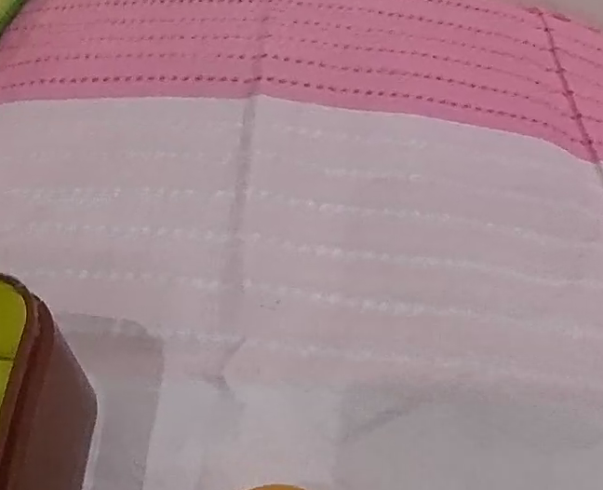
farther target (the tin @ (41, 431), the cloth @ (441, 301)): cloth
which nearer pixel (557, 452) or pixel (339, 56): pixel (557, 452)
pixel (126, 244) or pixel (267, 50) nearer camera: pixel (126, 244)
pixel (326, 241) depth (mm): 192
farther item, pixel (225, 452) vs pixel (358, 342): pixel (358, 342)
